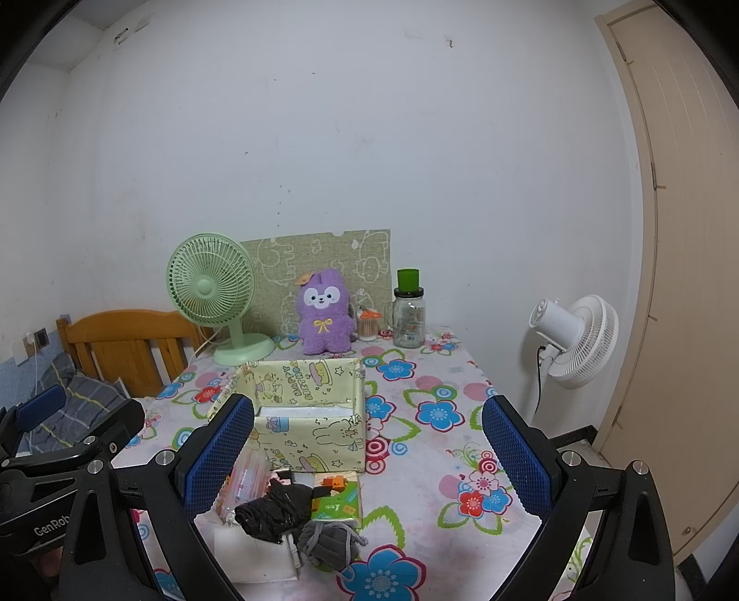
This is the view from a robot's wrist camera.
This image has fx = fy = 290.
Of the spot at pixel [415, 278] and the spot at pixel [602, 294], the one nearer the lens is the spot at pixel [415, 278].
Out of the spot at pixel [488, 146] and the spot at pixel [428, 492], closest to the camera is the spot at pixel [428, 492].
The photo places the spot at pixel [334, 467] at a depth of 0.324 m.
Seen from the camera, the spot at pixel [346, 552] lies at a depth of 0.202 m.
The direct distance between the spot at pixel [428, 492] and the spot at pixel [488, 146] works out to 0.842 m.
